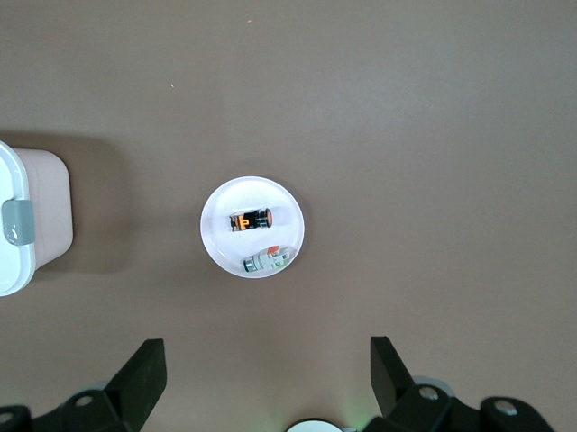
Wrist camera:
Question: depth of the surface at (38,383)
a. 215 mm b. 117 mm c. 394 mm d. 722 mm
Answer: d

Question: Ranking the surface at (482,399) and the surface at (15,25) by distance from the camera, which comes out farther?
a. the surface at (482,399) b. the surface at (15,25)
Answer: a

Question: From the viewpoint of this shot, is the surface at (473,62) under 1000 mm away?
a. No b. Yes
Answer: b

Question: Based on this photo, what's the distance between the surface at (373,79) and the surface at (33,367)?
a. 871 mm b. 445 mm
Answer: a

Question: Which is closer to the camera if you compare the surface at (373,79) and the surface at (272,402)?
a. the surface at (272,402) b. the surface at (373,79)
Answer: b

